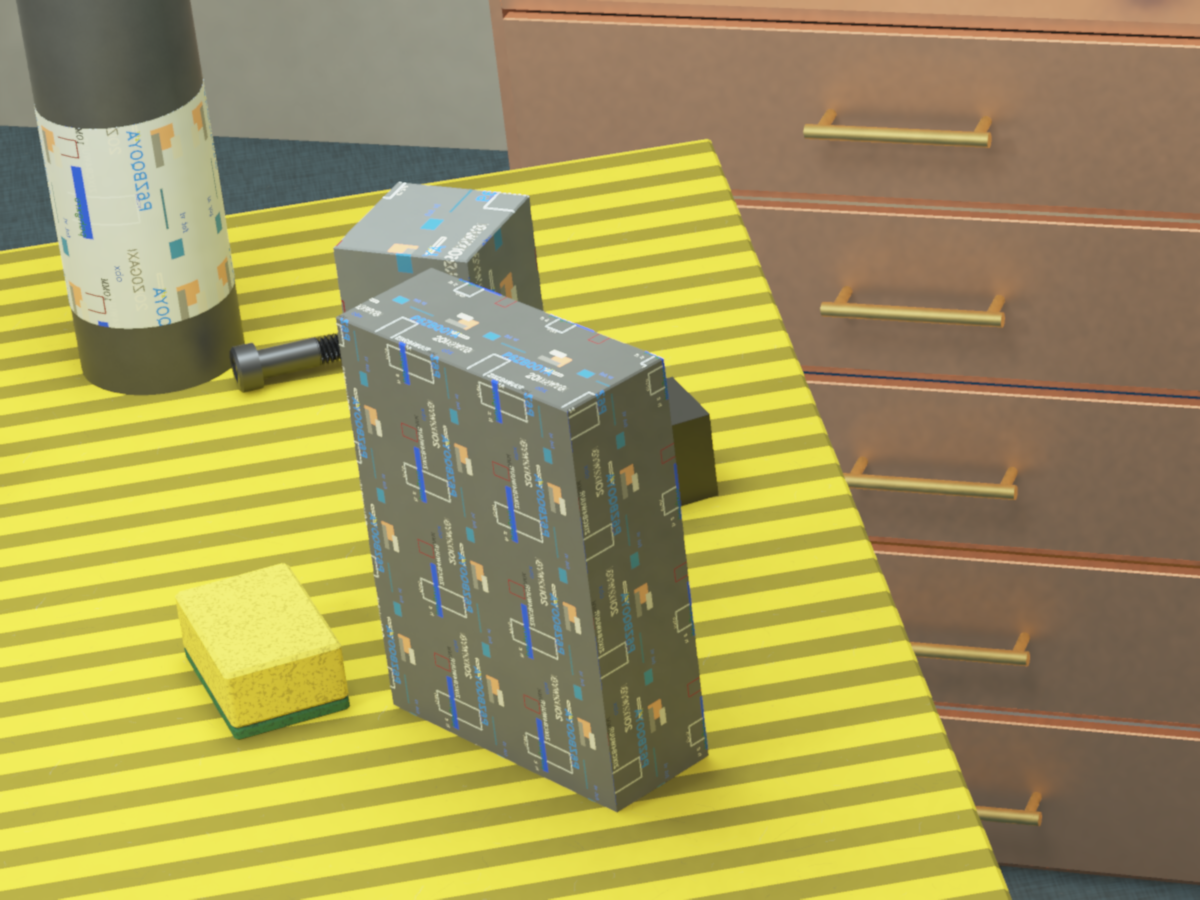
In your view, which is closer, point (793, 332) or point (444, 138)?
point (793, 332)

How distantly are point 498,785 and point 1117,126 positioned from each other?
1340 mm

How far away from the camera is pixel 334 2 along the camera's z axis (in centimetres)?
498.3

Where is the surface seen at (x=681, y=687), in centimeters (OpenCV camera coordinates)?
(3.6, 10.6, 217.2)

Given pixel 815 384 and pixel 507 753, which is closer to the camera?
pixel 507 753

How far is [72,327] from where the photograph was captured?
2642mm

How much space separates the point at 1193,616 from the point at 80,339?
1.259m

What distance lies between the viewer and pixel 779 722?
7.278 feet

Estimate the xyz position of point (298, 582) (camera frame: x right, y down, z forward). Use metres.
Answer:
(-0.142, 0.063, 2.305)

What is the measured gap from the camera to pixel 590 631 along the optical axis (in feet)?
6.964

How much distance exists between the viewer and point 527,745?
2.197 m

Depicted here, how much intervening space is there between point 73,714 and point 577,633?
0.948 feet

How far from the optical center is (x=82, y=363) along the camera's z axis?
8.482ft

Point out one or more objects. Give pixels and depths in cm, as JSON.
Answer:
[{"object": "sponge", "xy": [262, 651], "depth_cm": 225.1}]

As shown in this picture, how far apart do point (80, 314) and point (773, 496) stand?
0.403 metres

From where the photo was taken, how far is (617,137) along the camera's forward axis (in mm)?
3552

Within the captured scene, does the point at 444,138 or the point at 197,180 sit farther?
the point at 444,138

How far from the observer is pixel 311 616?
2.275 m
